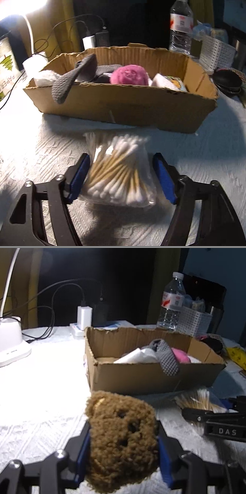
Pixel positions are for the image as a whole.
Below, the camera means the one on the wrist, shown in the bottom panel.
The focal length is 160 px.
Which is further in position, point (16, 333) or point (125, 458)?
point (16, 333)

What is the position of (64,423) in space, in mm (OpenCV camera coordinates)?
(-75, 66, 184)

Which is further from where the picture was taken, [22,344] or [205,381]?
[22,344]

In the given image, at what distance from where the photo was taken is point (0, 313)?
10.20 inches

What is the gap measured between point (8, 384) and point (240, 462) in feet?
1.288

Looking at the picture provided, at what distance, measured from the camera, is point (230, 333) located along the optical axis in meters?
1.773

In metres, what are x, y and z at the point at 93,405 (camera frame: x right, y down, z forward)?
(-0.021, 0.024, 0.111)

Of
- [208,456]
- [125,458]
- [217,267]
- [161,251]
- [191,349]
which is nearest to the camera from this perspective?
[125,458]

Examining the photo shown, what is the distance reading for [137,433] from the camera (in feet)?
0.305

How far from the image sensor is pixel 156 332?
0.336m

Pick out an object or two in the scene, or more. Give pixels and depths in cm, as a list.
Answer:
- lit white desk lamp (6, 347): 28.2 cm
- brown fuzzy plush toy (121, 440): 8.8 cm

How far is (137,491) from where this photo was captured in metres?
0.127

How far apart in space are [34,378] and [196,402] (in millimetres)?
274

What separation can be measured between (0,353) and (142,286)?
99.0cm

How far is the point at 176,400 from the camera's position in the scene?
247mm

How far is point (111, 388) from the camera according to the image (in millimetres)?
226

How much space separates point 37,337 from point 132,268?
2.719 ft

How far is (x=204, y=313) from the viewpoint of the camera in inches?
20.71
